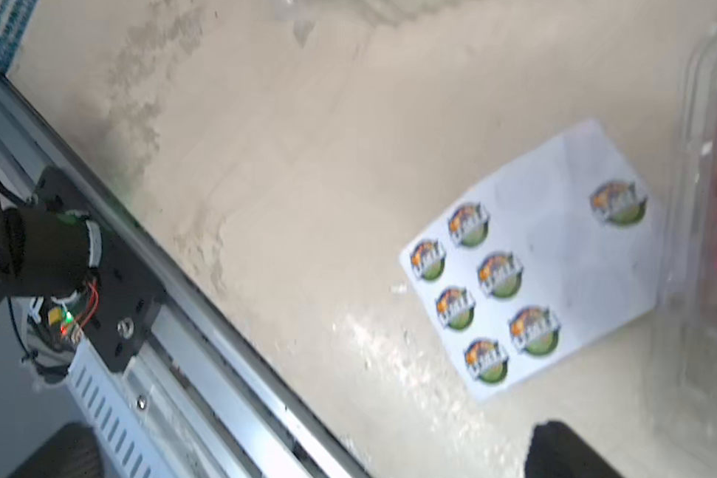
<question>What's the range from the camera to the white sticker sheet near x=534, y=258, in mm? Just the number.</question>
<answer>231</answer>
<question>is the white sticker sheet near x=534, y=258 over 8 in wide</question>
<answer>no</answer>
